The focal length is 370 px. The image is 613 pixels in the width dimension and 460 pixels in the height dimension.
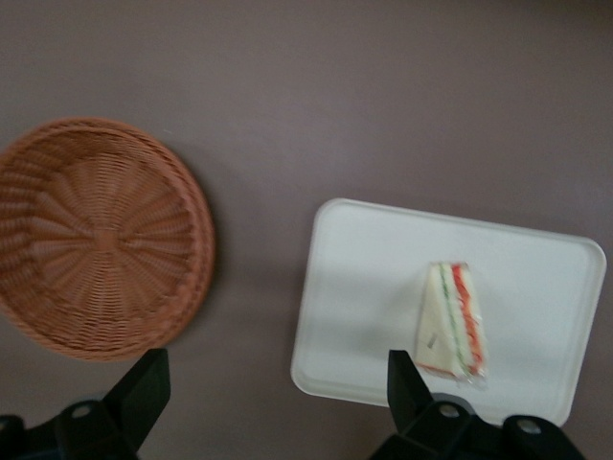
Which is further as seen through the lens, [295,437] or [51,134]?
[295,437]

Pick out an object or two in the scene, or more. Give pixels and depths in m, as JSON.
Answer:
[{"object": "tray", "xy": [364, 287], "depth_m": 0.489}, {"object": "basket", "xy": [91, 236], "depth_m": 0.479}]

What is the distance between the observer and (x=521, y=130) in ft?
1.53

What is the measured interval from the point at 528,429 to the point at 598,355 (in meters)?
0.53

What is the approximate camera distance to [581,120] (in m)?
0.46

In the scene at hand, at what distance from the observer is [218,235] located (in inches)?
19.21

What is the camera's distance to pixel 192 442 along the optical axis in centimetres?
51.8

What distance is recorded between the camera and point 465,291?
0.46 meters

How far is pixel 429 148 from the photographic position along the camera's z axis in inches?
18.59

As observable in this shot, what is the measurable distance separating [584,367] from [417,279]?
0.839ft

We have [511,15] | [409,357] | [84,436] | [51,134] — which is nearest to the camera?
[84,436]

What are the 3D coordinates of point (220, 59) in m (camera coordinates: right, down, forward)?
(-0.112, -0.221, 0.467)

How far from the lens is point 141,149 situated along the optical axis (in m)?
0.44

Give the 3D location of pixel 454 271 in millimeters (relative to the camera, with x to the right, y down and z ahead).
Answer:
(185, 47, 472)

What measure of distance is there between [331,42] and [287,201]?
20.6 centimetres

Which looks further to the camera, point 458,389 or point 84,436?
point 458,389

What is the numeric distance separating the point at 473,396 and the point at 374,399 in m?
0.14

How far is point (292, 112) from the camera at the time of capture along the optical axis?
0.47 m
